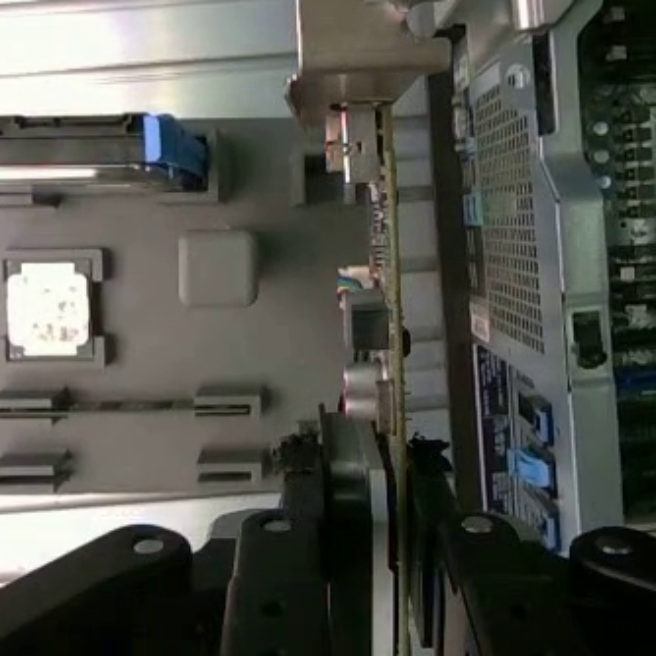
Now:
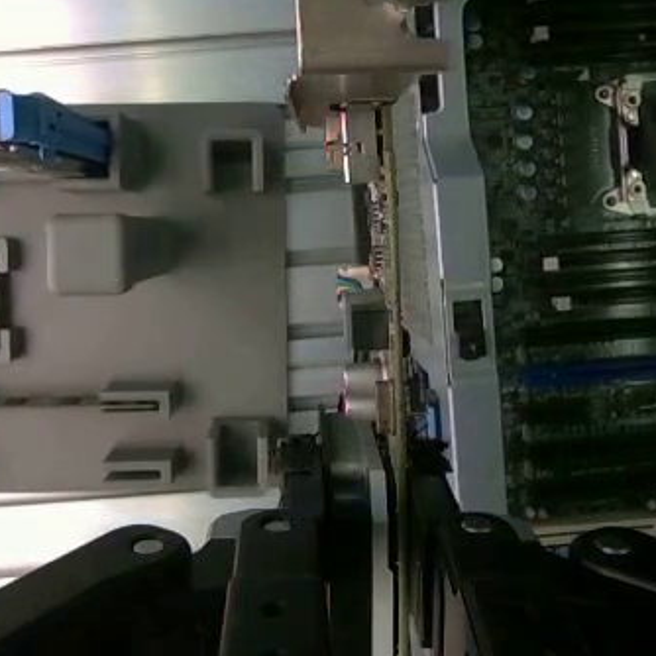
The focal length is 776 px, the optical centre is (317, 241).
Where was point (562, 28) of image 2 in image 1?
[638, 47]
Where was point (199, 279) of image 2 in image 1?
[284, 288]
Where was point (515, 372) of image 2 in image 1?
hidden
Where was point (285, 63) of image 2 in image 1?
hidden
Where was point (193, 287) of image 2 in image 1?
[279, 296]
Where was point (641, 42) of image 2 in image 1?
out of view
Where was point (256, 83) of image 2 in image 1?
hidden
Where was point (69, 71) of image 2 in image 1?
[158, 87]
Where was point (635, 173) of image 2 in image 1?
out of view
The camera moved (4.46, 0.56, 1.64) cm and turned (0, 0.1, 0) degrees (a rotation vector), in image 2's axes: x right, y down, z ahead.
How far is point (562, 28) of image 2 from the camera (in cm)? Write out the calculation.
Match in image 1: (638, 47)
Lens distortion: small
With the camera's turn undone = (638, 47) rotated by (0, -0.1, 0) degrees = (636, 47)
Disparity in x = 636 - 562 = 74 px
Pixels from centre = 636 - 317 = 319 px
Depth = (focal length × move right - pixels from centre × move ahead) / disparity = (776 × 4.46 - 319 × 1.64) / 74 = (3460.96 - 523.16) / 74 = 2937.8 / 74 = 39.7 cm
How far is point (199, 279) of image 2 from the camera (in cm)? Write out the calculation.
Match in image 1: (284, 288)
Lens distortion: small
With the camera's turn undone = (284, 288) rotated by (0, -0.1, 0) degrees = (283, 288)
Disparity in x = 283 - 199 = 84 px
Pixels from centre = 283 - 317 = -34 px
Depth = (focal length × move right - pixels from centre × move ahead) / disparity = (776 × 4.46 - (-34) × 1.64) / 84 = (3460.96 - (-55.76)) / 84 = 3516.72 / 84 = 41.9 cm
